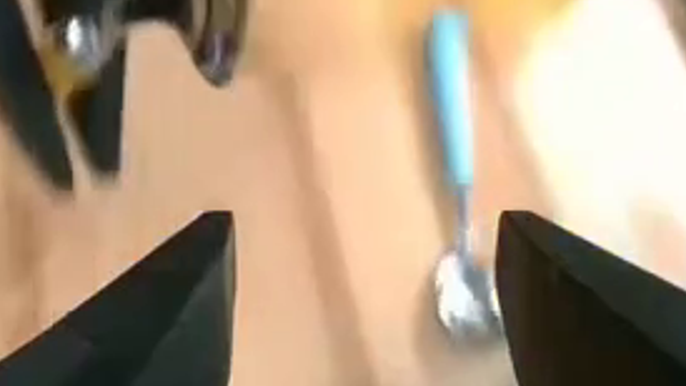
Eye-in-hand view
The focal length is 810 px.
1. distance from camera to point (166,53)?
0.332 meters
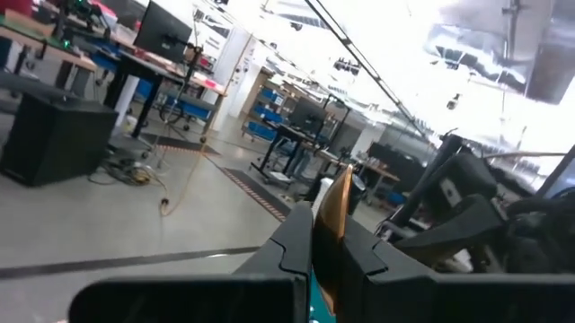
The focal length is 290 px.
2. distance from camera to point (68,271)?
1.429 meters
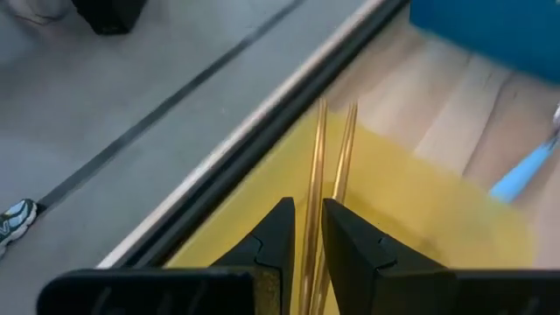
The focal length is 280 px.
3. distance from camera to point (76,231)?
1.180 meters
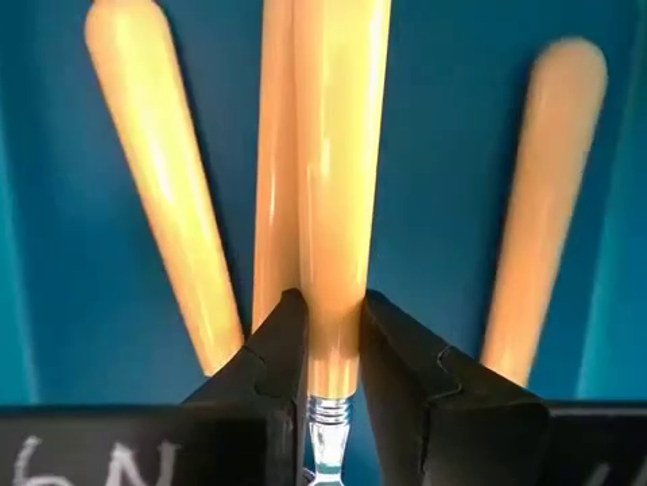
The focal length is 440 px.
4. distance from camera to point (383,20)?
0.081 meters
